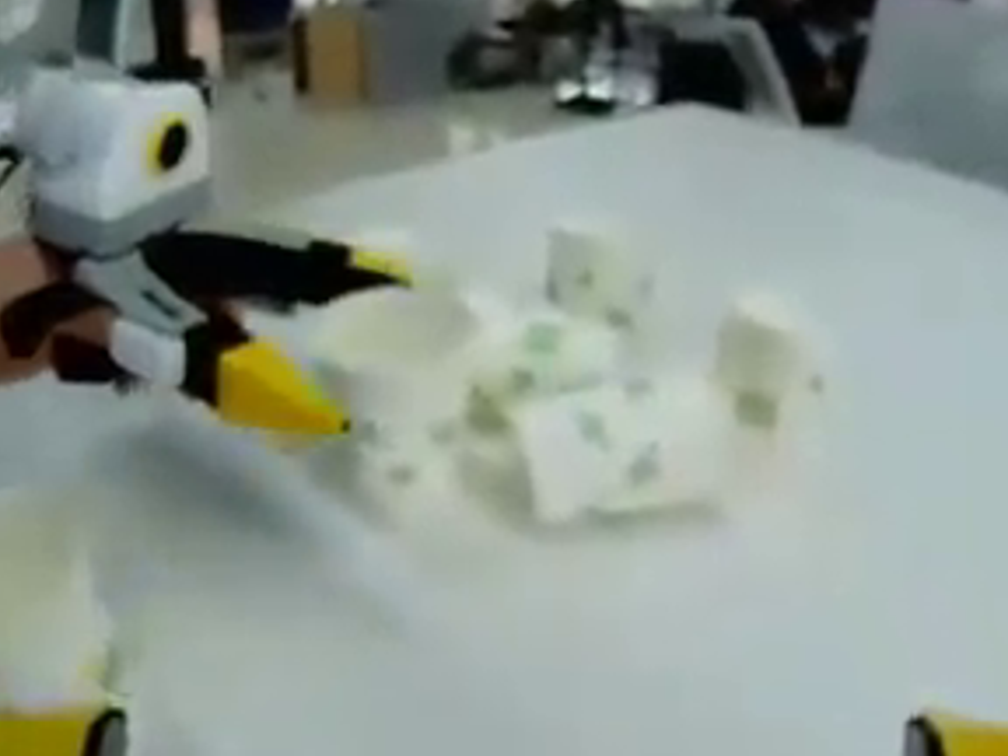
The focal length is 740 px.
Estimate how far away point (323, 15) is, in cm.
473.3
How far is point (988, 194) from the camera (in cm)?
81.0
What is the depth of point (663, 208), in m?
0.677
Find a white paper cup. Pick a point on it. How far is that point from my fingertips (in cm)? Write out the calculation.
Where the fingertips would meet: pixel (568, 699), depth ≈ 12.8 cm
White paper cup: pixel (645, 446), depth ≈ 28.7 cm
Forward = object depth − fingertip depth = 28.7 − 12.8 = 15.9 cm
Right of the fingertips ≈ 4.3 cm
Down from the fingertips ≈ -3.6 cm
Total distance = √(forward² + right² + down²) = √(15.9² + 4.3² + (-3.6)²) = 16.9 cm
